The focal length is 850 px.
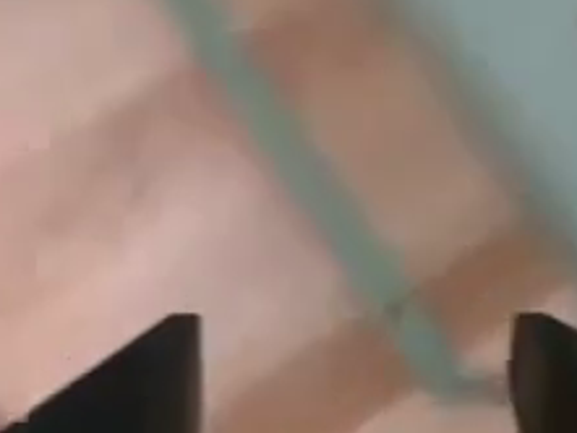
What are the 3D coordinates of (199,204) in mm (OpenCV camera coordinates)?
(-30, -4, 284)

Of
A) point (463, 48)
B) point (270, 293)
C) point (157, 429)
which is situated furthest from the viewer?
point (270, 293)

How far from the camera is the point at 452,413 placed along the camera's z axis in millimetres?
283

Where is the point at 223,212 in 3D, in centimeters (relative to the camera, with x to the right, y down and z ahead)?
(-2.2, -0.1, 28.4)

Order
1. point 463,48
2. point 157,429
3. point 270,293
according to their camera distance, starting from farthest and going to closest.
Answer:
point 270,293 > point 463,48 > point 157,429

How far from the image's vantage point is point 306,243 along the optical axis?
287mm

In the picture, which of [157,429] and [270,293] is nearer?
[157,429]

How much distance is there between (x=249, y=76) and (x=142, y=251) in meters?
0.072

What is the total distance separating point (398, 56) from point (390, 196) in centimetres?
5.4

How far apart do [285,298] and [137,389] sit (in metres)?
0.201

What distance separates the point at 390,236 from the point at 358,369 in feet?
0.154

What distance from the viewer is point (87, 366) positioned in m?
0.266

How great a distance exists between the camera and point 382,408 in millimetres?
279

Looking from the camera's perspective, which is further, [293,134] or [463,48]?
[293,134]

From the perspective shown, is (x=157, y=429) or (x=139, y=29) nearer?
(x=157, y=429)

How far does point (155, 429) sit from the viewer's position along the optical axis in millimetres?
82

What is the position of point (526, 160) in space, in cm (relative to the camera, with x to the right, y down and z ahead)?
(3.8, -0.9, 13.5)

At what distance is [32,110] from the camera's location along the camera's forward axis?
0.279 metres

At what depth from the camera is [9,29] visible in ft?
0.925

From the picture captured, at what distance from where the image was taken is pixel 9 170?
0.275m

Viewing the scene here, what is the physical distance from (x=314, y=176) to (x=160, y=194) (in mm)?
53

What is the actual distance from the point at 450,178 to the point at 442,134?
0.66 inches

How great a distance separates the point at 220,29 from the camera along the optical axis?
0.976 feet
